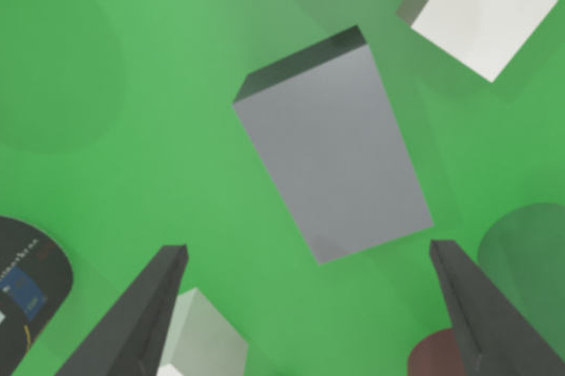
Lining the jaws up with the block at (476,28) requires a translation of 2.3 inches right and 1.7 inches up.
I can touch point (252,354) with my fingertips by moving 1.4 inches left, 6.3 inches down and 3.9 inches forward.
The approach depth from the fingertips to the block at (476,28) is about 2.6 inches.
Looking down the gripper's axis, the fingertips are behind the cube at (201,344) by 2.8 inches.
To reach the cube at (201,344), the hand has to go left.
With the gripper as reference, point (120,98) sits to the left.
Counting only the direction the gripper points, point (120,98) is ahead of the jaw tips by 4.1 inches.
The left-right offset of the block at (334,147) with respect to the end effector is 0.4 inches right.
